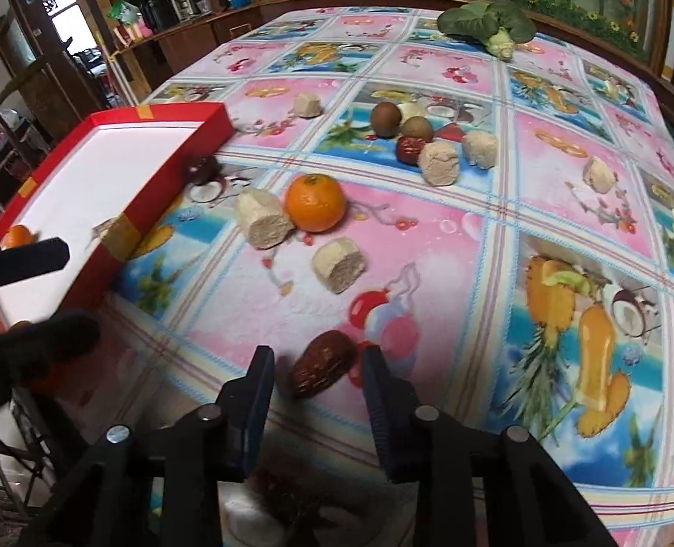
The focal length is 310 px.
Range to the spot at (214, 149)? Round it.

It's 0.22 m away.

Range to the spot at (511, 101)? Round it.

It's 0.23 m away.

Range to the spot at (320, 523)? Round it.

It's 0.09 m away.

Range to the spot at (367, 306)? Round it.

It's 0.14 m away.

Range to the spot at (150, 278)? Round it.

It's 0.17 m away.

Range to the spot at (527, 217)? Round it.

It's 0.16 m away.

